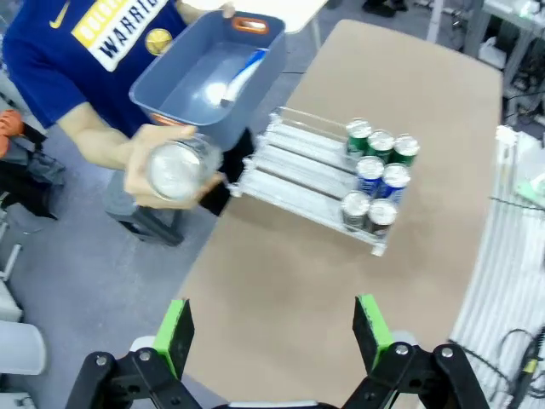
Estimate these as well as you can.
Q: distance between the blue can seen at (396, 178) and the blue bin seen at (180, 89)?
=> The distance is about 45.3 cm.
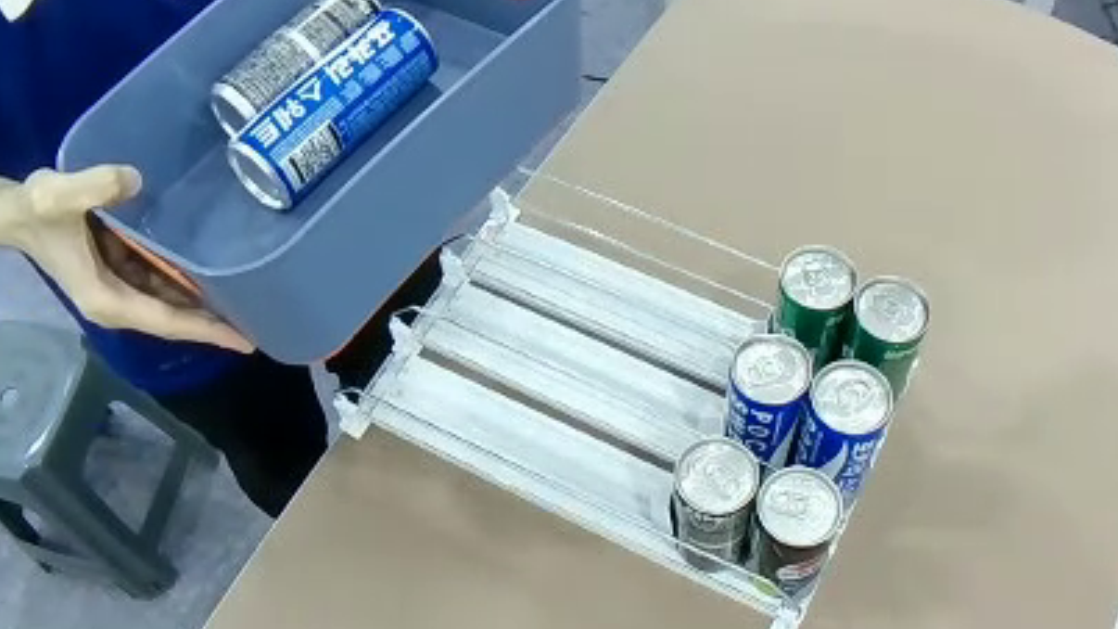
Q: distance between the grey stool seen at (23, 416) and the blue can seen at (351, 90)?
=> The distance is about 110.0 cm.
